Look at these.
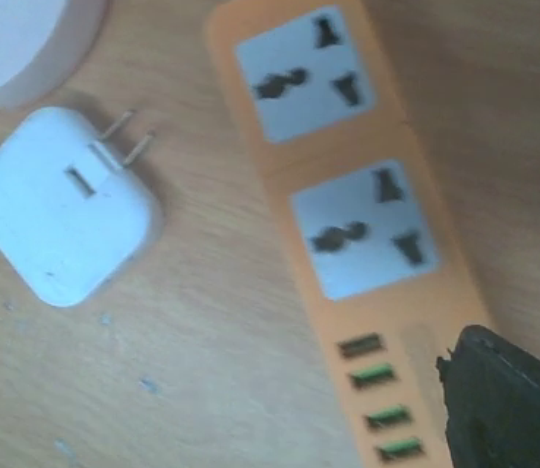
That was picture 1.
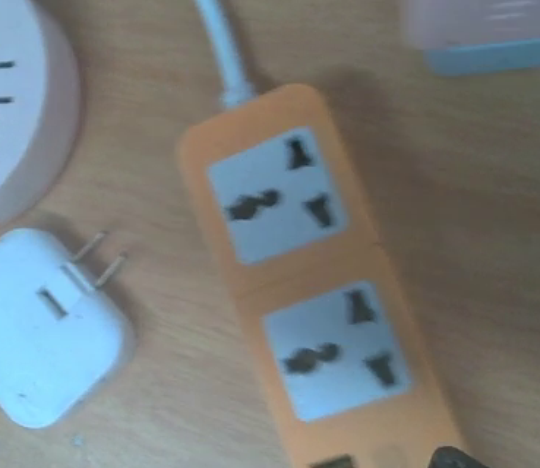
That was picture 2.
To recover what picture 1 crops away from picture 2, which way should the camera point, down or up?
up
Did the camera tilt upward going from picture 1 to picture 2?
yes
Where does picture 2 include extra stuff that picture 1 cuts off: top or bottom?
top
